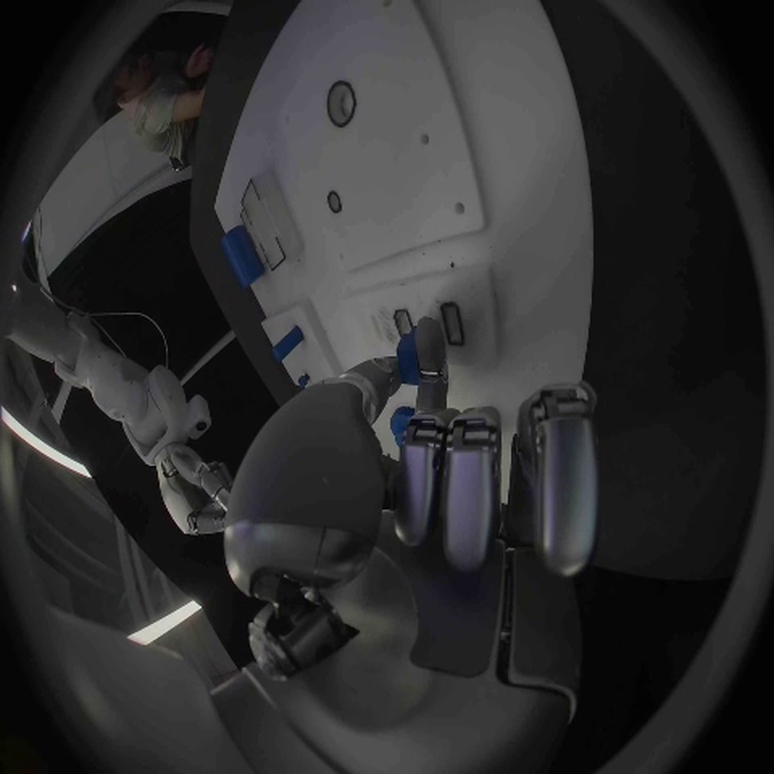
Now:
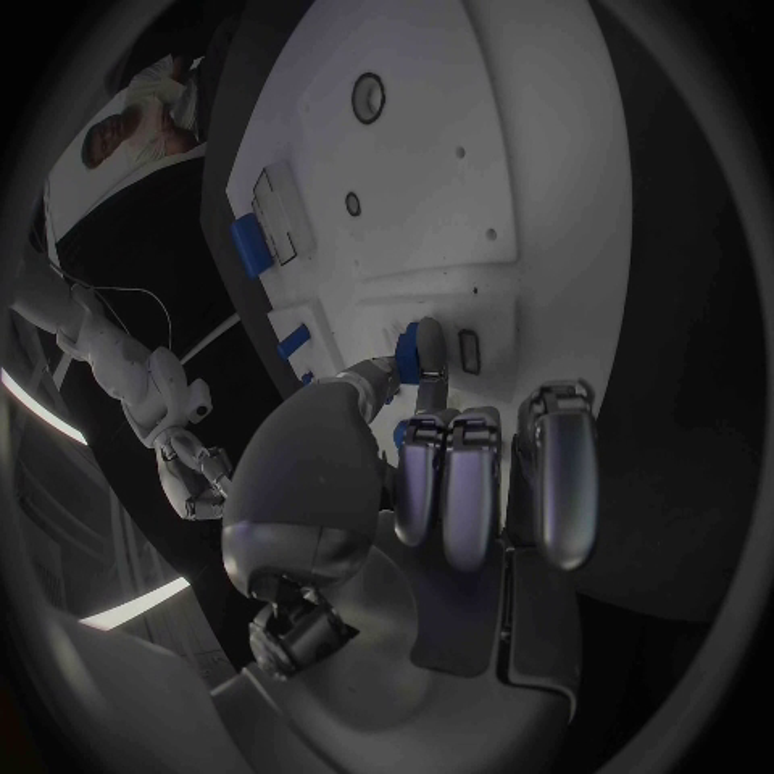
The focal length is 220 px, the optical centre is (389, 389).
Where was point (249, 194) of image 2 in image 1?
[237, 207]
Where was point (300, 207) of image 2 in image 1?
[287, 212]
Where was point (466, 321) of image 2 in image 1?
[447, 295]
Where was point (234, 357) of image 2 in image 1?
[231, 374]
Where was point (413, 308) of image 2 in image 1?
[397, 292]
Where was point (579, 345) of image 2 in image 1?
[556, 302]
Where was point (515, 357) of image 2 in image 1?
[495, 322]
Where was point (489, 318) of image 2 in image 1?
[466, 288]
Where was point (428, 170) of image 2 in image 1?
[398, 160]
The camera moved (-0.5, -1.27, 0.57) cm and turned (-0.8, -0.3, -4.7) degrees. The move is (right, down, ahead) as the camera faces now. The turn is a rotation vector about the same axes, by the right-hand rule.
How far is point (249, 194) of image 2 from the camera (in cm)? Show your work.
Match in image 1: (237, 207)
Lens distortion: too large to triangulate
Depth ≈ 18.8 cm
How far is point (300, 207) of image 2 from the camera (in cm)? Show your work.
Match in image 1: (287, 212)
Lens distortion: too large to triangulate
Depth ≈ 15.1 cm
